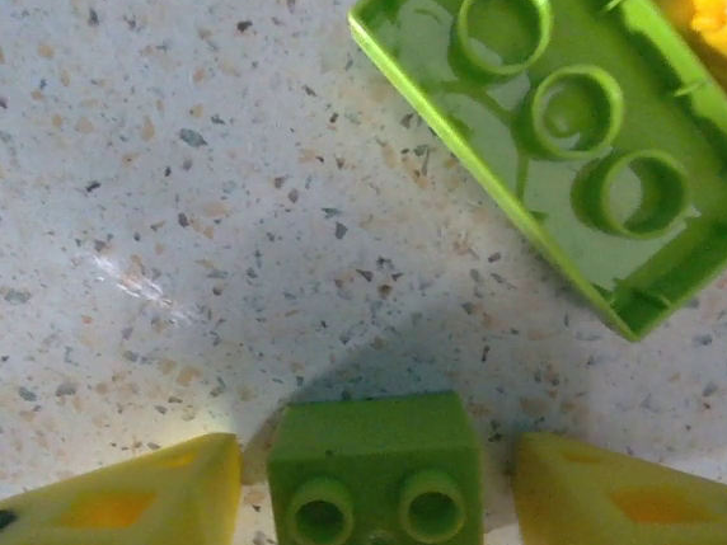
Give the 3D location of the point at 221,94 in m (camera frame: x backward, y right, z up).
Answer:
(-0.083, -0.024, 0.030)

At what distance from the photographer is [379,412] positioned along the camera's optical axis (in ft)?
0.280

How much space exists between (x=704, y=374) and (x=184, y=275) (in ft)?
0.314

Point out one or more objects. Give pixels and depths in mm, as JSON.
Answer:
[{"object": "small green brick", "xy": [373, 473], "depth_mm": 73}]

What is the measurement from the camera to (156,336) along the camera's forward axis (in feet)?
0.296

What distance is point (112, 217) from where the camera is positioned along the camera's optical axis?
8.7cm

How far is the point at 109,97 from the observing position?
8.3 cm

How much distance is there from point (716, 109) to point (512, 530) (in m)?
0.081

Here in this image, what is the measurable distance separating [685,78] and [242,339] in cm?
8.1

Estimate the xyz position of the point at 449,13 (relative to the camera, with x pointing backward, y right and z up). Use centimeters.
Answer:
(-7.5, 1.3, 3.9)

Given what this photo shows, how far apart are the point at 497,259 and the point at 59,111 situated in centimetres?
7.9

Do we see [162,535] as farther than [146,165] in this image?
No

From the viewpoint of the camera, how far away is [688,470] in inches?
3.65

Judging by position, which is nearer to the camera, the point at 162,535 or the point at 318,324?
the point at 162,535

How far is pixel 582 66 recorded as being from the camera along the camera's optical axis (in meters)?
0.069

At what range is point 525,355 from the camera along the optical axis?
8.9 centimetres

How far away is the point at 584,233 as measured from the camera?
0.080 meters

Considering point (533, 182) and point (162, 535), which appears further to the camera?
point (533, 182)
